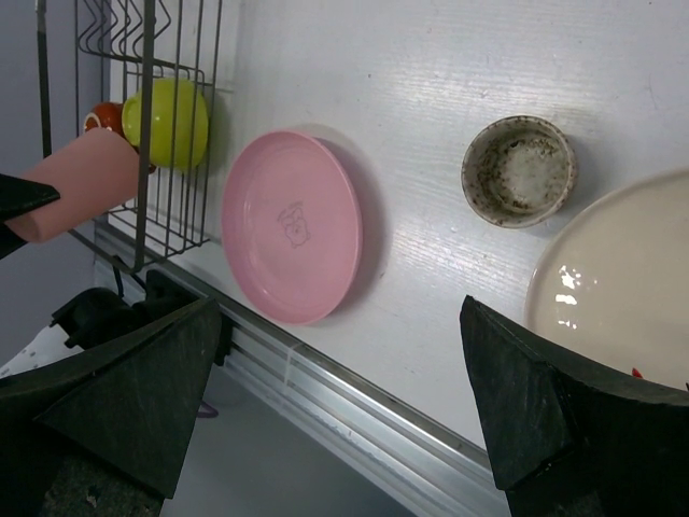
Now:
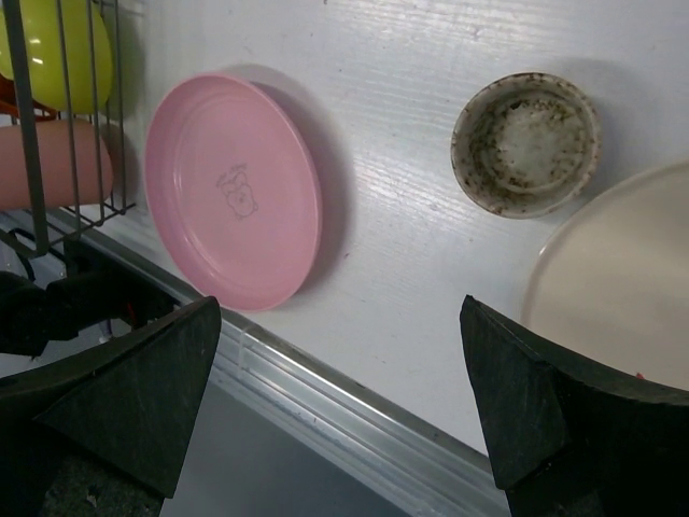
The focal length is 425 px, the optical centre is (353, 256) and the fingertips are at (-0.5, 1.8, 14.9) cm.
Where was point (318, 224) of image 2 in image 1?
[358, 248]
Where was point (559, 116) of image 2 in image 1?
[548, 151]
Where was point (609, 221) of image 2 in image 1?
[594, 231]
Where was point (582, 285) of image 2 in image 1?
[577, 289]
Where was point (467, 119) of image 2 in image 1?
[473, 152]
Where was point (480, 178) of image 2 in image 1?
[487, 200]
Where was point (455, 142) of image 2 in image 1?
[465, 170]
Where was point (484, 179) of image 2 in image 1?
[491, 201]
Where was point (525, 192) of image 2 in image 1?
[526, 212]
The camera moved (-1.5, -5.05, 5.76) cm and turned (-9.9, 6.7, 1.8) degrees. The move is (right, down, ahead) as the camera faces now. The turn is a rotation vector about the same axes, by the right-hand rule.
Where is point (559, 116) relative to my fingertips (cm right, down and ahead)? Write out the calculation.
Match in image 1: (548, 151)
Lens distortion: small
Corrected for the turn = (548, 151) rotated by (9.9, -6.7, -1.8) degrees = (496, 70)
Shift in x = 496 - 559 = -63 px
Pixels from centre = 496 - 353 = 143 px
Depth = (focal length · move right - pixels from centre · move ahead) / shift = (425 · (-1.5) - 143 · 5.76) / (-63) = (-637.5 - 823.68) / (-63) = -1461.18 / (-63) = 23.2 cm
Right of the camera ≈ 11.4 cm
Down from the camera ≈ -7.7 cm
From the fingertips = (right, down, depth) - fingertips = (11.4, -7.7, 23.2) - (-0.5, 1.8, 14.9) = (11.9, -9.5, 8.3) cm
Between the fingers? no
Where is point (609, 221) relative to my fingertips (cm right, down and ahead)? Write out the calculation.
Match in image 1: (594, 231)
Lens distortion: small
Corrected for the turn = (594, 231) rotated by (9.9, -6.7, -1.8) degrees = (535, 153)
Shift in x = 535 - 609 = -74 px
Pixels from centre = 535 - 353 = 182 px
Depth = (focal length · move right - pixels from centre · move ahead) / shift = (425 · (-1.5) - 182 · 5.76) / (-74) = (-637.5 - 1048.32) / (-74) = -1685.82 / (-74) = 22.8 cm
Right of the camera ≈ 14.0 cm
Down from the camera ≈ -1.9 cm
From the fingertips = (right, down, depth) - fingertips = (14.0, -1.9, 22.8) - (-0.5, 1.8, 14.9) = (14.5, -3.7, 7.9) cm
Between the fingers? no
